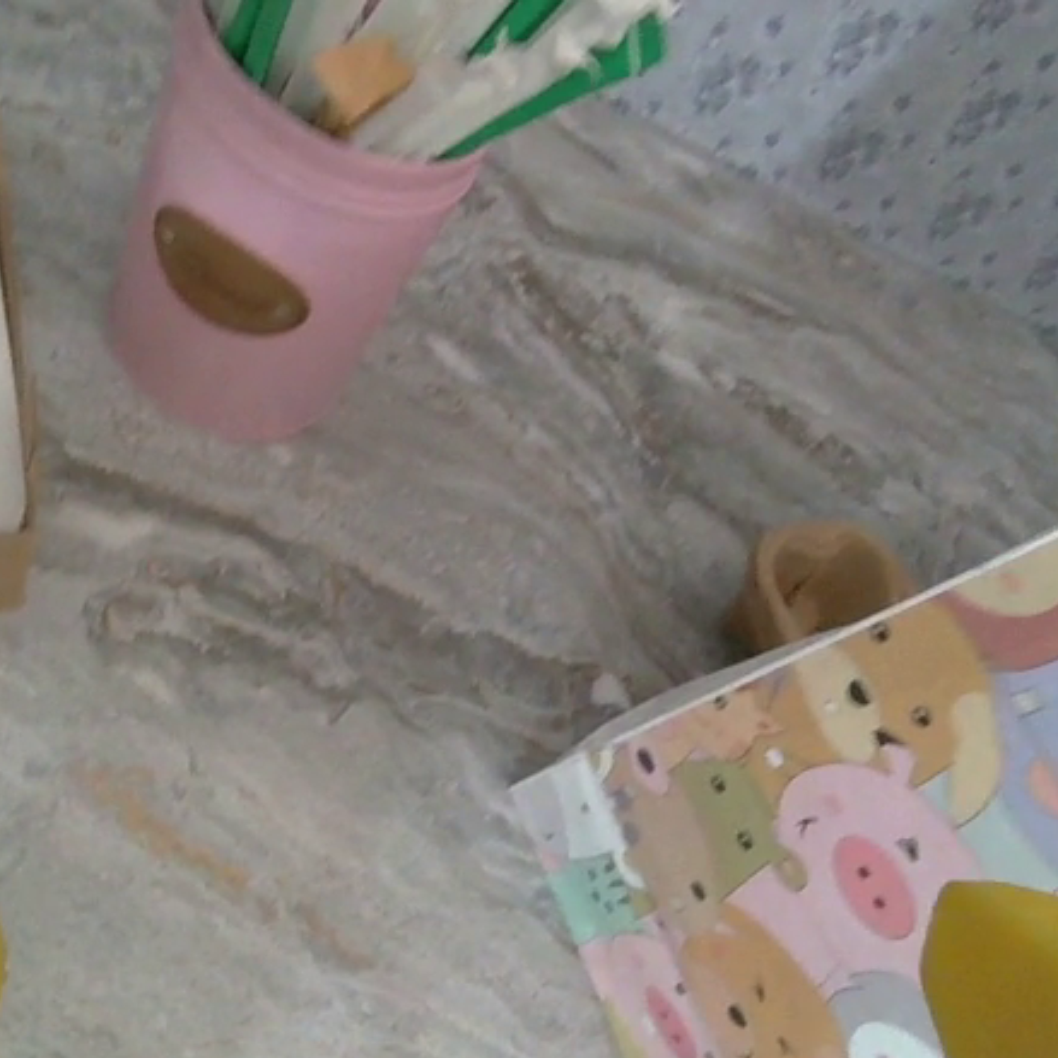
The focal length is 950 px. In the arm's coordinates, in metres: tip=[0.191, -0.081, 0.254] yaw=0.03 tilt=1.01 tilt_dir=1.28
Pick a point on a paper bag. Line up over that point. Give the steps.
Paper bag: pixel (823, 823)
Where the gripper would land: (100, 1027)
Error right in the image ~ 0.158 m
Error up in the image ~ 0.048 m
Image right, in the arm's axes = (cos(yaw), sin(yaw)) = (cos(0.03), sin(0.03)) = (1.000, 0.030)
Image up, in the arm's axes = (-sin(yaw), cos(yaw)) = (-0.030, 1.000)
Move = error right * image right + error up * image up = 0.158 * (1.000, 0.030) + 0.048 * (-0.030, 1.000) = (0.157, 0.053) m
Target = tip + move = (0.191, -0.081) + (0.157, 0.053) = (0.348, -0.028) m
Distance to move = sqrt(0.157**2 + 0.053**2) = 0.166 m
Lined up before moving (within 0.02 m)? 0.166 >= 0.02, so no
